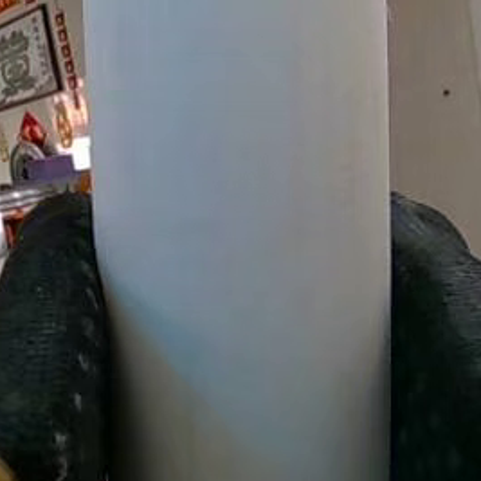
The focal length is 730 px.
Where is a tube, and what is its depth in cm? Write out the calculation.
Pixel: (231, 146)
Opposite edges: (94, 213), (387, 208)
Span in the image = √((387 - 94)² + (213 - 208)²) = 293 px
Real span ≈ 2.9 cm
Depth = focal length · real span / span in the image = 730 · 2.9 / 293 = 7.2 cm
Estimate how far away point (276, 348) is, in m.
0.068
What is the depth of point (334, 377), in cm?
7.0
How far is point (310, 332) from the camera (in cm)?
6.8
